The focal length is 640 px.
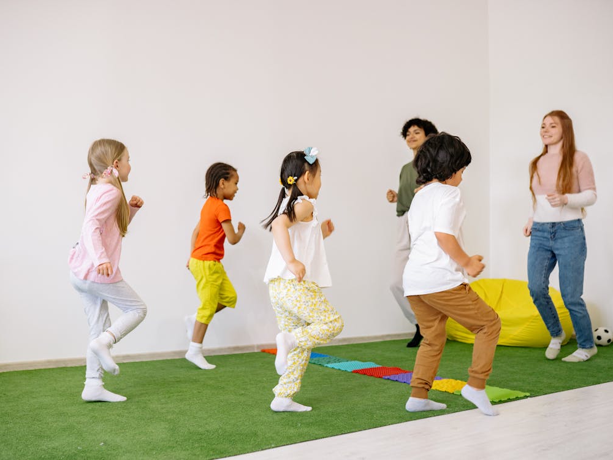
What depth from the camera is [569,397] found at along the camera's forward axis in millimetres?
2838

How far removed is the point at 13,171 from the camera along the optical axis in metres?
3.82

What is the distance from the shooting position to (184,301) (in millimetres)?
4314

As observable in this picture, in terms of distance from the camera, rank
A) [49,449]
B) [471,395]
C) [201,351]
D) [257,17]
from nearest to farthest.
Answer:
[49,449] → [471,395] → [201,351] → [257,17]

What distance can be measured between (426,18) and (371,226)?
1.91 m

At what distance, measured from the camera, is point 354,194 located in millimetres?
5044

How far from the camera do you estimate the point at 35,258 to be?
3.86 m

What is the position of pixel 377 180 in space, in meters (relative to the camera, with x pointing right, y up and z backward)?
(0.58, 0.40, -5.17)

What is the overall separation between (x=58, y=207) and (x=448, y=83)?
344cm

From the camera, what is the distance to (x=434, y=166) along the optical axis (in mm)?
2615

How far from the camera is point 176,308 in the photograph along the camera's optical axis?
4286 mm

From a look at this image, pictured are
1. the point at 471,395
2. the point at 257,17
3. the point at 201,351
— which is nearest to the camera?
the point at 471,395

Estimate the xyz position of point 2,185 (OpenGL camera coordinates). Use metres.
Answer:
(-1.81, 0.26, -3.78)

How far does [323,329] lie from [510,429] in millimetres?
785

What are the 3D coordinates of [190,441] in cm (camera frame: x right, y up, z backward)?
(-40, -73, -219)

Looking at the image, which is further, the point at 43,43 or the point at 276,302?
the point at 43,43

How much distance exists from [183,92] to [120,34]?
541mm

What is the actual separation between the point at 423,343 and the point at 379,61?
3170 mm

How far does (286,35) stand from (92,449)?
349 cm

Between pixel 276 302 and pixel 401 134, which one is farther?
pixel 401 134

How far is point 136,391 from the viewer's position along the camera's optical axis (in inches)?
122

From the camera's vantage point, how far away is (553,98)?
17.3ft

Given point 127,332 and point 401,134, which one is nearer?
point 127,332
